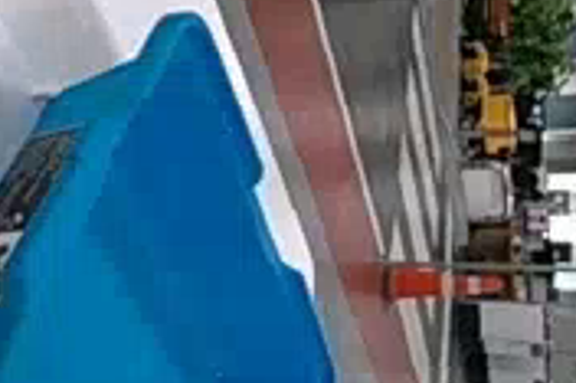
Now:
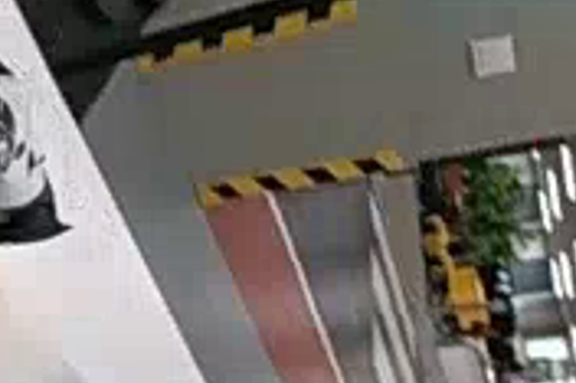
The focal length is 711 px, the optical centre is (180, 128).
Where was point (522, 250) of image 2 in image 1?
[561, 84]
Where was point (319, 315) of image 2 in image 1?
[349, 119]
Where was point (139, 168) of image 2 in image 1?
out of view
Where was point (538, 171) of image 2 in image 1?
out of view
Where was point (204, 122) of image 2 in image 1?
out of view
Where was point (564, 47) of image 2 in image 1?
out of view
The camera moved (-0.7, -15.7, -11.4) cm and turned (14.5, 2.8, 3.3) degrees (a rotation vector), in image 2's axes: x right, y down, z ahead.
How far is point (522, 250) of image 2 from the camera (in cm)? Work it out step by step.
In image 1: (561, 84)
Lens distortion: small
Corrected for the turn = (561, 84) rotated by (-14.5, -2.8, -3.3) degrees = (524, 244)
Disparity in y = 244 - 250 = -6 px, too small to triangulate
Depth ≈ 892.0 cm
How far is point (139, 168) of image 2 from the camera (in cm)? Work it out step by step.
In image 1: out of view, so can't triangulate
Depth ≈ 243.0 cm
